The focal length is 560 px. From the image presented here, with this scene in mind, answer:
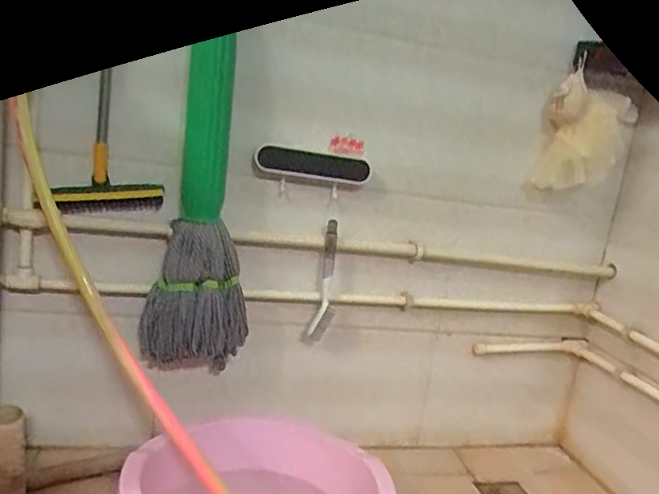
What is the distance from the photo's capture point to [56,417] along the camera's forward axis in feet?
3.925

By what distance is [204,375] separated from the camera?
1156mm

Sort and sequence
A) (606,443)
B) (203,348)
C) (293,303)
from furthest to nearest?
(606,443) > (293,303) > (203,348)

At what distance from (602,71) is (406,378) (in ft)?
2.557

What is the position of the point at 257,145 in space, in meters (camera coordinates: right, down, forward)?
(-0.133, -0.187, 1.033)

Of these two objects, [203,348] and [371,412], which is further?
[371,412]

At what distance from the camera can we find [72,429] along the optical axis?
1.215 meters

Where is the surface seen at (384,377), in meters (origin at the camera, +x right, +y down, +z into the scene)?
(0.126, 0.296, 1.276)

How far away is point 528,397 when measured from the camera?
137.3cm

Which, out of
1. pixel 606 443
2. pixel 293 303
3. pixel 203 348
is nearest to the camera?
pixel 203 348

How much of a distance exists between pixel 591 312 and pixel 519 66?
0.594m

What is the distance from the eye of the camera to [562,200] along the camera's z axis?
1.237 metres

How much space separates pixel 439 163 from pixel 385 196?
0.434ft

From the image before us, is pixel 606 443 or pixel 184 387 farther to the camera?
pixel 606 443

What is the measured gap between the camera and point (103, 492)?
1035 millimetres

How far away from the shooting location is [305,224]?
1180 millimetres

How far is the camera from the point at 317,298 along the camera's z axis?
3.735 feet

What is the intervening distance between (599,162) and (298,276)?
0.681 metres

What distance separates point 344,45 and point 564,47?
51.9 cm

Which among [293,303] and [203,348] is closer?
[203,348]

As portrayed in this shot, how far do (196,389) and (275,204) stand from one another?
1.389 ft

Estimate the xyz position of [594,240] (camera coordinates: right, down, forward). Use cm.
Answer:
(61.8, -1.6, 130.6)

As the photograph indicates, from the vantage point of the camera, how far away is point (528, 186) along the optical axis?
1.218 metres
